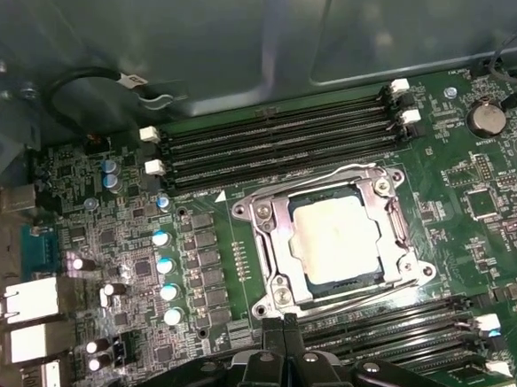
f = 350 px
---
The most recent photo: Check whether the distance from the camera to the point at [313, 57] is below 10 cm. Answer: No
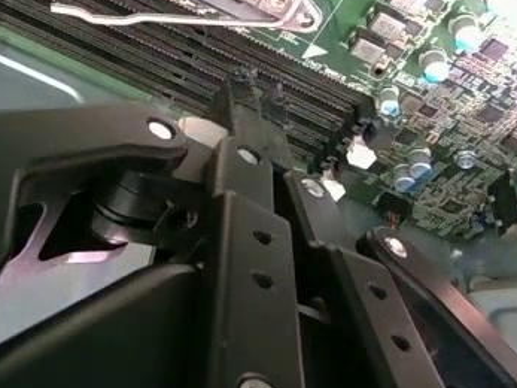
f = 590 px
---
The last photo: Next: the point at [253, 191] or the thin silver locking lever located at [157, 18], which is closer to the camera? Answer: The closer one is the point at [253, 191].
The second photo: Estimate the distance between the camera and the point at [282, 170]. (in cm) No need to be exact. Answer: About 13 cm.
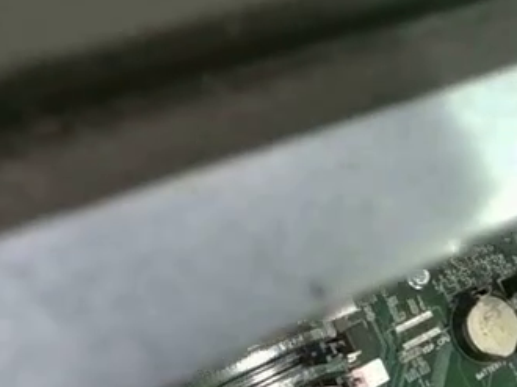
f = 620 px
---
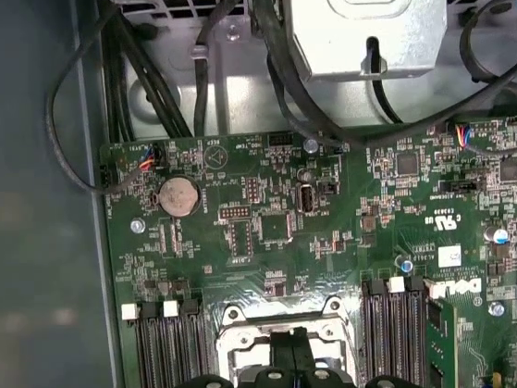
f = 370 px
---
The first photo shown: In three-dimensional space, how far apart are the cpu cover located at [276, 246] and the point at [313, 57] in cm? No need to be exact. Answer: Roughly 10 cm.
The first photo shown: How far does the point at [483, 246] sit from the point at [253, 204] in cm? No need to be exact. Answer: Around 13 cm.
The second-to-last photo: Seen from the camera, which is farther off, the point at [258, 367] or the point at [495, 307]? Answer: I'd go with the point at [495, 307].
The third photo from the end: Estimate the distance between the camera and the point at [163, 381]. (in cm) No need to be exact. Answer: Maybe 7 cm.
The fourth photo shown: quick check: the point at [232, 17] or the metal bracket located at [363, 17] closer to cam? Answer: The metal bracket located at [363, 17], I think.
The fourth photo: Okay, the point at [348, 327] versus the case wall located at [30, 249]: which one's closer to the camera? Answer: Closer: the case wall located at [30, 249]
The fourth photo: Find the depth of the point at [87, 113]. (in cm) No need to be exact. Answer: Its depth is about 19 cm.
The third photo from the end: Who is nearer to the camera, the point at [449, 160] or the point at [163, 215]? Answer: The point at [163, 215] is nearer.
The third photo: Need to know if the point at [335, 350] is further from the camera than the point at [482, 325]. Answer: No
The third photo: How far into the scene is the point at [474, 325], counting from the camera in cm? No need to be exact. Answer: I'd say 20 cm.
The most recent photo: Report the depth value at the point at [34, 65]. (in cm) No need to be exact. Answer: It's 14 cm away.
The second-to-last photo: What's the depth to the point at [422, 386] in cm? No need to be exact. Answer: Depth: 19 cm.
